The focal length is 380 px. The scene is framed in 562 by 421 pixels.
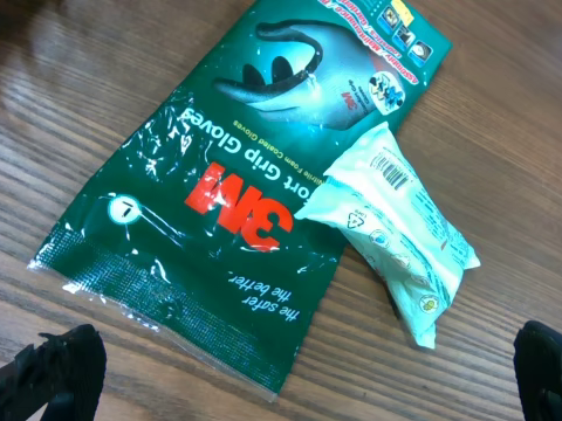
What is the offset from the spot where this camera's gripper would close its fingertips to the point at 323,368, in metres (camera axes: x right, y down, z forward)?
(0.017, 0.061, 0.130)

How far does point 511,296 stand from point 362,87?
196 mm

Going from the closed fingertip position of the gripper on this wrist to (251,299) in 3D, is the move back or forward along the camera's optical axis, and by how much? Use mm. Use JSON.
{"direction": "forward", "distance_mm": 118}

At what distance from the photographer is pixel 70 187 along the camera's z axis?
8.24 inches

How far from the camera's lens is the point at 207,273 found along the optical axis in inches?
8.19

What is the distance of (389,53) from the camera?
27.2cm

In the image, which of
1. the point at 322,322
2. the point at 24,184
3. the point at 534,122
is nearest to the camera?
the point at 24,184

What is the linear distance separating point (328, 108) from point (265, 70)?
4.6 cm

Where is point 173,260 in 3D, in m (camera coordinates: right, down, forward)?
(-0.056, 0.026, 0.206)

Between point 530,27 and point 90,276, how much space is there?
0.450 meters

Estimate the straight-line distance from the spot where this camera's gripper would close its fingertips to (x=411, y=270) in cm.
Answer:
12.9

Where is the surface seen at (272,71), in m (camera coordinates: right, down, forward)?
(-0.005, -0.087, 0.241)

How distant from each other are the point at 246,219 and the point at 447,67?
0.230 metres

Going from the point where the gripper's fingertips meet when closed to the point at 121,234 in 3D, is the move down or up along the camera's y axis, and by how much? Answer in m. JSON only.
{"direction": "up", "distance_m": 0.022}

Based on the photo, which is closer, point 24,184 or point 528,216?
point 24,184

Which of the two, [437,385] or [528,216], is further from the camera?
[528,216]

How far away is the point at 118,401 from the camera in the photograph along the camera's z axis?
0.191 metres

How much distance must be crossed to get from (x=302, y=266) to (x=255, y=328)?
43mm

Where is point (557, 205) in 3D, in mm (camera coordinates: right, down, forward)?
(249, -5, 317)

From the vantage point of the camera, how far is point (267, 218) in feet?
0.722

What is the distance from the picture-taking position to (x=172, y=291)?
205 millimetres

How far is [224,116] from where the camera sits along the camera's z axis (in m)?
0.226

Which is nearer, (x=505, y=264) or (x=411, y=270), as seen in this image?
(x=411, y=270)

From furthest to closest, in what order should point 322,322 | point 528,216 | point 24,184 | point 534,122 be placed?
point 534,122 > point 528,216 > point 322,322 > point 24,184

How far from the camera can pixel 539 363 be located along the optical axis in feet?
0.249

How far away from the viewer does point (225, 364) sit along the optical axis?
20.9cm

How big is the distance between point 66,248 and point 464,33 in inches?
13.99
